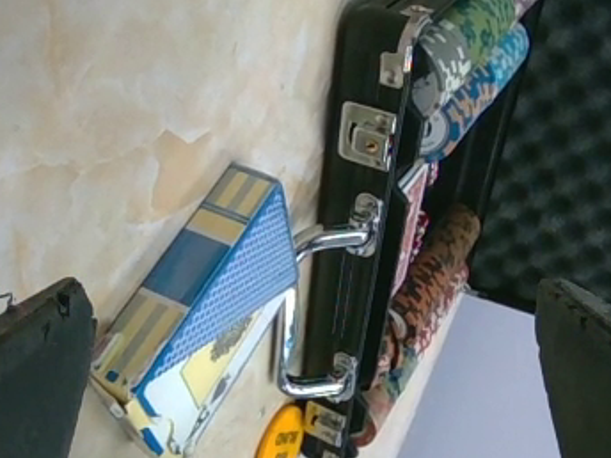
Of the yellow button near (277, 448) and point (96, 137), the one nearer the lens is point (96, 137).
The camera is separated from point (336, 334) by 40.7cm.
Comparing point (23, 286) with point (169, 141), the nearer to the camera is point (23, 286).
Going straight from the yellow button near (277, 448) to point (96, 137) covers 28.3cm.
